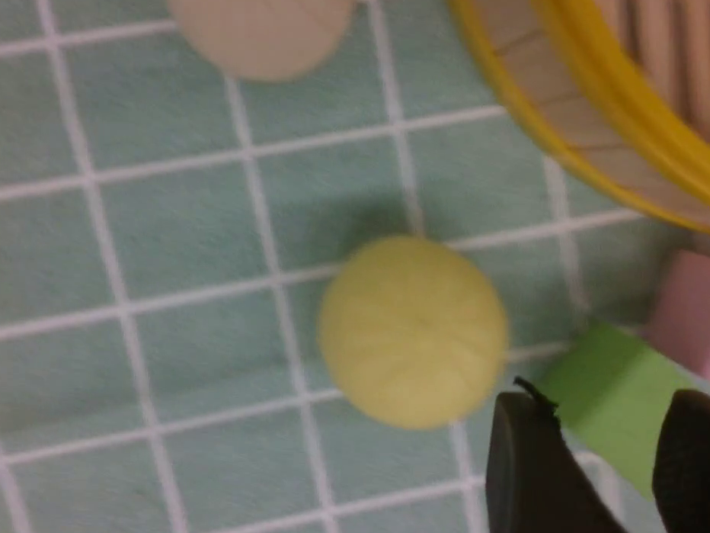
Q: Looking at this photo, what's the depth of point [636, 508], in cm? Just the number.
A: 24.5
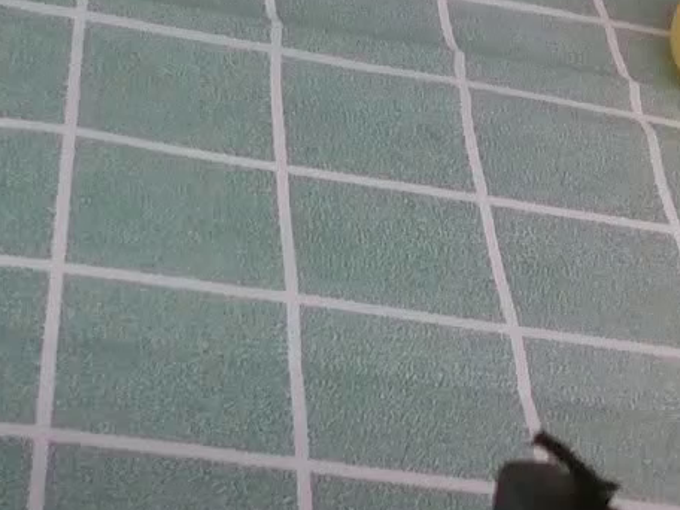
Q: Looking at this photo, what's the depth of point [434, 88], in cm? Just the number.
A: 34.2
